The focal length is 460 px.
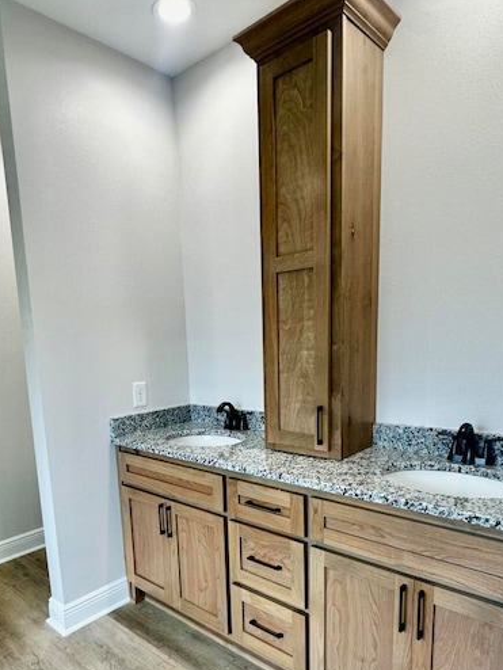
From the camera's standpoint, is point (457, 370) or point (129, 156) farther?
point (129, 156)

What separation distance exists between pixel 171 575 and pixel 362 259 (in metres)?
1.60

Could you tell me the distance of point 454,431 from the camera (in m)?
1.77

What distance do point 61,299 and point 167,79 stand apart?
141 centimetres

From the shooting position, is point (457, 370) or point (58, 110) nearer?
point (457, 370)

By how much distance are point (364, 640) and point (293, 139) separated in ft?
5.86

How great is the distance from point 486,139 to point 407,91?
0.36 meters

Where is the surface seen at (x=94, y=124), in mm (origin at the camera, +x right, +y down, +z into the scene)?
(-754, -950, 2309)

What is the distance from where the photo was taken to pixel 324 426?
175 centimetres

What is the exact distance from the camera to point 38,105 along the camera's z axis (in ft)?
6.85

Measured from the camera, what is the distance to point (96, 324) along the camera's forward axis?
2209mm

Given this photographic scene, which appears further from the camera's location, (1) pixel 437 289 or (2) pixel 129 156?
(2) pixel 129 156

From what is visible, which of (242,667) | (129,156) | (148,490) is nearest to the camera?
(242,667)

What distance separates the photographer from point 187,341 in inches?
106

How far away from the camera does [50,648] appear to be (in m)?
1.80

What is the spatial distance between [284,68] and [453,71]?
58cm

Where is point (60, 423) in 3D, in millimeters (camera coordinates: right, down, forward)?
(-892, 422, 2009)

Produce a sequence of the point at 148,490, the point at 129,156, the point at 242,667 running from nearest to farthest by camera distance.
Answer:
the point at 242,667 < the point at 148,490 < the point at 129,156

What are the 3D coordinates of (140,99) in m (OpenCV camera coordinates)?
(-0.59, -1.15, 2.56)

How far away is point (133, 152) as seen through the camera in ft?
8.17

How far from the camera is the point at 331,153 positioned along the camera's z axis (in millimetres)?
1781

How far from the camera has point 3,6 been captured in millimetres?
2023

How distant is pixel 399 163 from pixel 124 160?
1307mm
